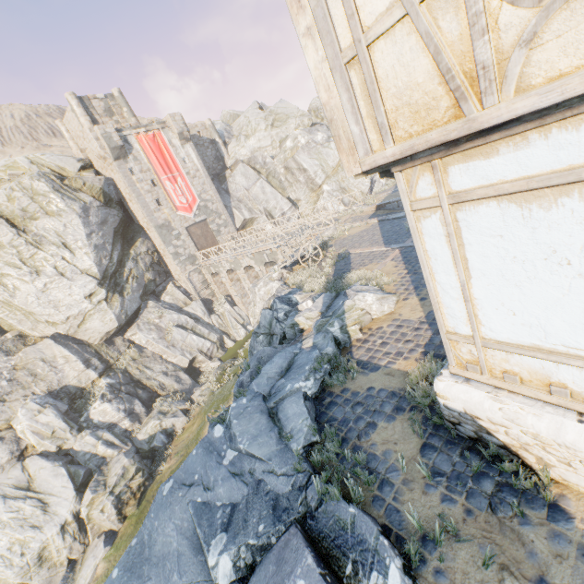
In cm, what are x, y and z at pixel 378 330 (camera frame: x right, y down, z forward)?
(223, 99, 758)

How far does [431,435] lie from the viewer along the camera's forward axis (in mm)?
4563

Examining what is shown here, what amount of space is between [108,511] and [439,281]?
69.6 feet

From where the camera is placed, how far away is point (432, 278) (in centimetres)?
362

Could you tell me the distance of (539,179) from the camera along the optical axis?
90.9 inches

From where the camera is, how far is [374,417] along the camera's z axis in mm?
5299

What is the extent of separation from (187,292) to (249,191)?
15.5 metres

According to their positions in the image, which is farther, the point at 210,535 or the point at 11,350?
the point at 11,350

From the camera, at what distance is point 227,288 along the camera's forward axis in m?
34.2

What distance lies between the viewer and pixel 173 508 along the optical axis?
4.98m

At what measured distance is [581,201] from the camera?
7.27 ft

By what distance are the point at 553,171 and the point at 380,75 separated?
1.62m

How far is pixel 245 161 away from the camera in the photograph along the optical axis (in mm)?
39414

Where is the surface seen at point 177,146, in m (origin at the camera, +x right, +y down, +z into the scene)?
(-12.20, -15.58, 31.52)

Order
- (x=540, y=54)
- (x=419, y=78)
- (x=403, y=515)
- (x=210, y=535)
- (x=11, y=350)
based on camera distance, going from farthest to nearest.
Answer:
(x=11, y=350) → (x=210, y=535) → (x=403, y=515) → (x=419, y=78) → (x=540, y=54)

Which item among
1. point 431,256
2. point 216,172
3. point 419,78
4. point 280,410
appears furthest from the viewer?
point 216,172

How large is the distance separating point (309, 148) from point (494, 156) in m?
38.9

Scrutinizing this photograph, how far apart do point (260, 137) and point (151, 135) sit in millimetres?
14581

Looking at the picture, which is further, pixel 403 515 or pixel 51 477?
pixel 51 477

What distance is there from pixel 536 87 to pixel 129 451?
77.0ft

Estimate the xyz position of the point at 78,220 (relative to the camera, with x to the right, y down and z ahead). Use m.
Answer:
(-17.82, -5.96, 24.73)

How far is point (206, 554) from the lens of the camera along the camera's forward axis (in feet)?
12.6

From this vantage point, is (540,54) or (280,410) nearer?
(540,54)
